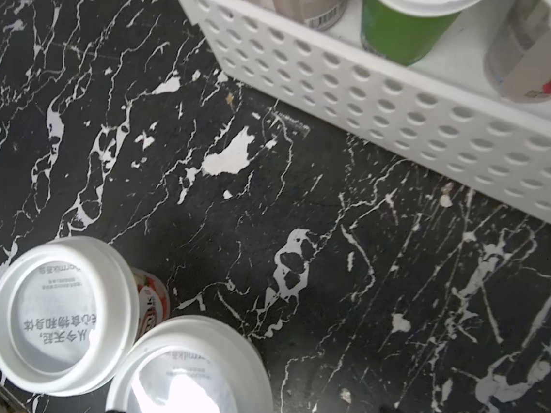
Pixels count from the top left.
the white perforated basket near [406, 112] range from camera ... 161 millimetres
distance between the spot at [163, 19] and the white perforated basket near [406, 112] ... 205 millimetres
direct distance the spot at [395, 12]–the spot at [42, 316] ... 226 millimetres
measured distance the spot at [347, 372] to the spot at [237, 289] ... 82 millimetres
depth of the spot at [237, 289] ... 208 millimetres
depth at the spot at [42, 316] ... 149 millimetres
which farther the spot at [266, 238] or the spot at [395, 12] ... the spot at [266, 238]
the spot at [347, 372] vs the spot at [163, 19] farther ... the spot at [163, 19]
